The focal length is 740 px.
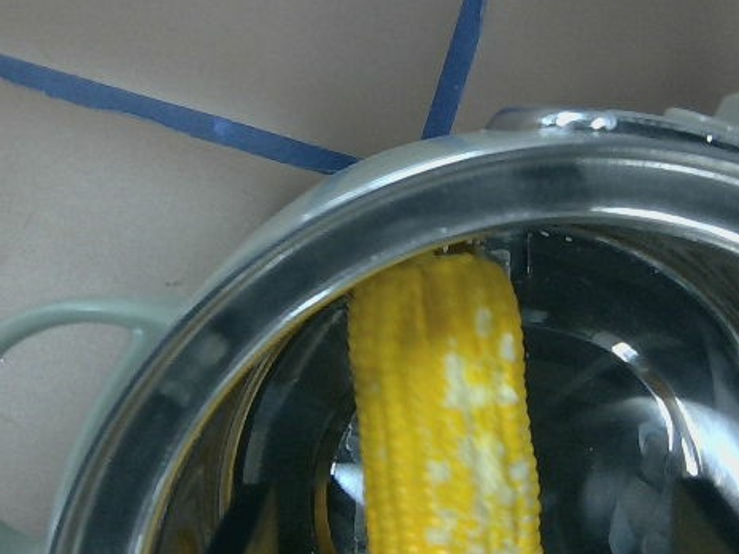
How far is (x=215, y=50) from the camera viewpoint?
0.277 metres

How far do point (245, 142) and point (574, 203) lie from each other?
161 mm

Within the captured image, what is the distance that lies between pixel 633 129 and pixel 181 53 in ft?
0.610

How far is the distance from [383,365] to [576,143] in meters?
0.076

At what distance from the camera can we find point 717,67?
0.277m

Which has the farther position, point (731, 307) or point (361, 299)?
point (731, 307)

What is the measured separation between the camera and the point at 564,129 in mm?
152

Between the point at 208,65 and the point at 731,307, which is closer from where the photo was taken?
the point at 731,307

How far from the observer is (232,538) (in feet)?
0.456

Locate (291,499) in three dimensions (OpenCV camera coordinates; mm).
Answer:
(-25, 72, 246)

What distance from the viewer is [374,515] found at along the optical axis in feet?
0.666

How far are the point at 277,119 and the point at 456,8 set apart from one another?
80mm

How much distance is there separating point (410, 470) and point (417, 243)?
69 millimetres

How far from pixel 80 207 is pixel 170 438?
0.154 m

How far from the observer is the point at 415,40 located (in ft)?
0.907

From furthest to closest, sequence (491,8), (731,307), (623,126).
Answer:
(491,8), (731,307), (623,126)

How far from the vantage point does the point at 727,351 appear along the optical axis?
9.27 inches

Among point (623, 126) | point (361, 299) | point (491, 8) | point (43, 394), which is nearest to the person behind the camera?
point (623, 126)

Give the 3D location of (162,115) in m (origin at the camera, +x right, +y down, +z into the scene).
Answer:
(-0.078, -0.061, 0.280)

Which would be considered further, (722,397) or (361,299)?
(722,397)

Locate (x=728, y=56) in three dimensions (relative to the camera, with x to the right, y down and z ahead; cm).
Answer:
(14.0, -8.6, 27.6)

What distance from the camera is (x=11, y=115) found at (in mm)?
281

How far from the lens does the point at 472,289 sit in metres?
0.188
